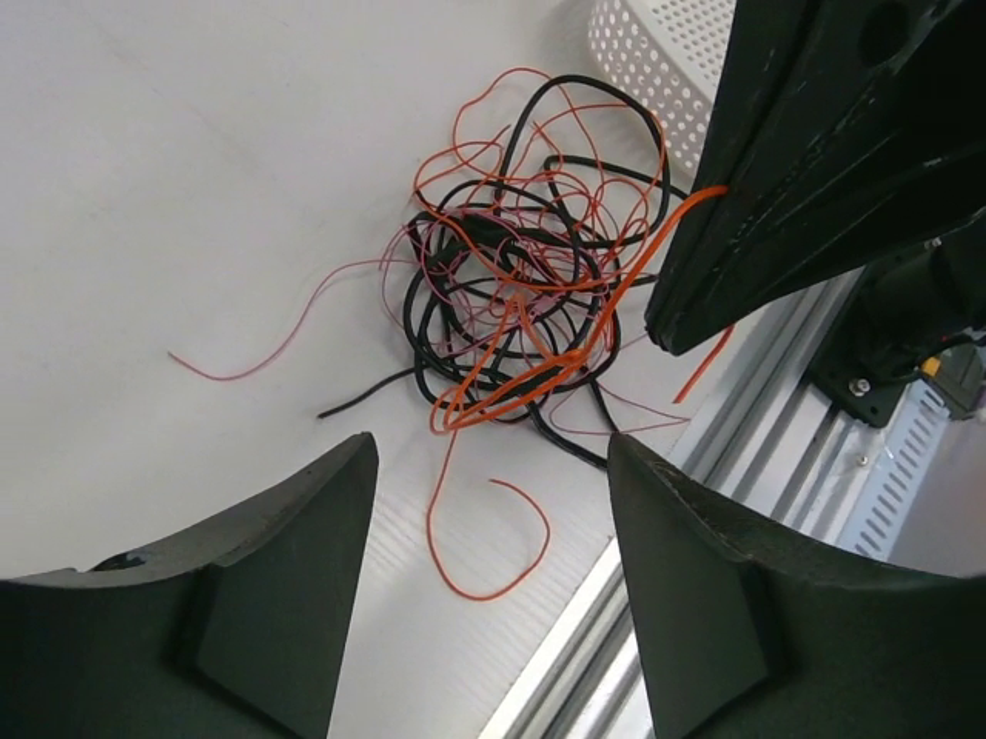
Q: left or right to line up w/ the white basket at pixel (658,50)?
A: right
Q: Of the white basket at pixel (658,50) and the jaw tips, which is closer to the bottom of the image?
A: the jaw tips
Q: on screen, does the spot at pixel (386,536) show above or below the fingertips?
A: below
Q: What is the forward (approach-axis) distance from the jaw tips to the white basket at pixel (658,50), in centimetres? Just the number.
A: 34.3
